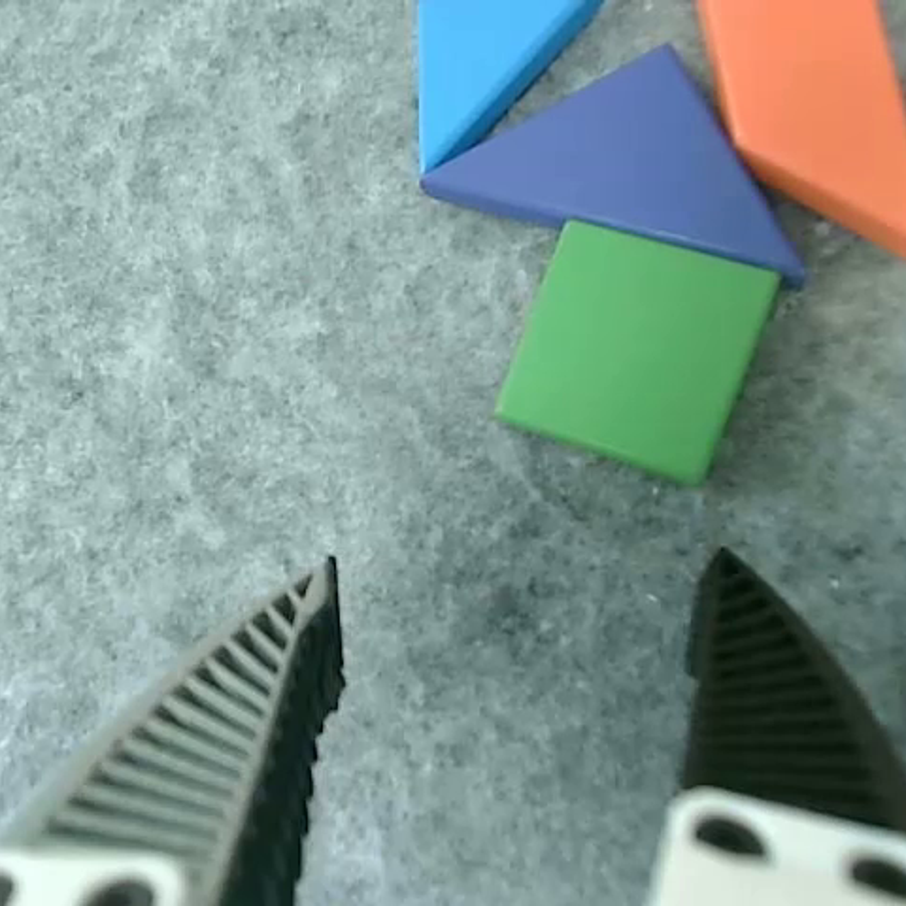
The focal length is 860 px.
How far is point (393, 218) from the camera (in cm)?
15.2
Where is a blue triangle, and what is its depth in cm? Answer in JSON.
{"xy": [631, 155], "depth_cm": 12.6}
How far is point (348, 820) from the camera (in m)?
0.133
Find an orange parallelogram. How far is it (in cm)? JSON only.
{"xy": [816, 114], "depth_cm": 11.9}
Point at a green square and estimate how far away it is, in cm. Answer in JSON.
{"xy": [638, 340], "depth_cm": 12.3}
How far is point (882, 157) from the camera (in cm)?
11.7
